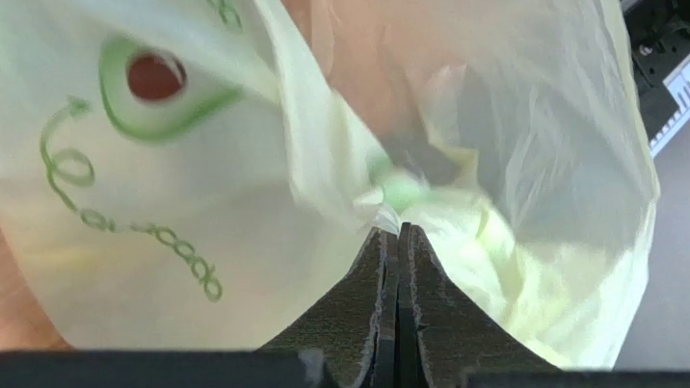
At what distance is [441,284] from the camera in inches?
4.27

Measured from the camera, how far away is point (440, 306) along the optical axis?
98 mm

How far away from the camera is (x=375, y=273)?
11.5 centimetres

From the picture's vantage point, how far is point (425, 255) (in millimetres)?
126

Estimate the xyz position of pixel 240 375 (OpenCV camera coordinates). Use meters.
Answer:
(-0.006, 0.010, 0.036)

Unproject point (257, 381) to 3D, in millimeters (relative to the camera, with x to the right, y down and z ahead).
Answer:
(-5, 10, 35)

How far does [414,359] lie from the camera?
81mm

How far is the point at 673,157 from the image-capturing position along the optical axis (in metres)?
0.55

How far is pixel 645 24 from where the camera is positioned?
537 mm

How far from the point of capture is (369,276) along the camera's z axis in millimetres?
113

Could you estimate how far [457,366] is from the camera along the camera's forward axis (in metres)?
0.08
